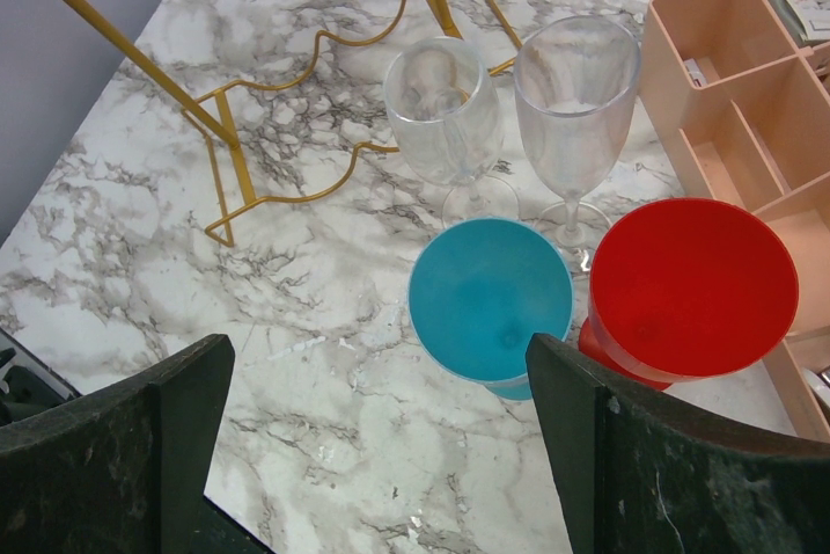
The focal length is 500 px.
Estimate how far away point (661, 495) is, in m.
0.07
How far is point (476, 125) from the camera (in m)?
0.28
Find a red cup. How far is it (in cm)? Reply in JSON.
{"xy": [693, 278], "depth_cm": 23.8}
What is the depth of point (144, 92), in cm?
62.6
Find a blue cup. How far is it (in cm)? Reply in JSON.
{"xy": [489, 281], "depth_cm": 31.1}
